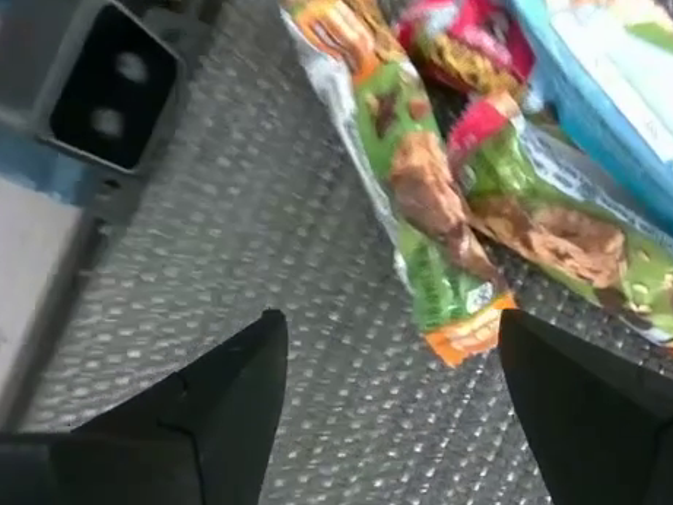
If I'm looking through this camera, how far away is the green bar at (467, 333)?
0.122 meters
What depth does the camera see point (64, 79) at?
0.127 meters
Please compare point (634, 472) and point (670, 228) and say which is nearer to the camera.
point (634, 472)
How far from the camera would you say point (526, 91) is?
0.131 meters
Which is further into the scene, point (380, 155) or point (10, 415)?
point (10, 415)
I need to know if point (50, 416) is closer than 0.4 meters to the camera.
yes
Using depth, how far is point (380, 155) from the green bar at (467, 333)?
0.054 meters
Not the pixel distance, the real one: how far is point (670, 228) from point (634, 472)?
0.086 meters
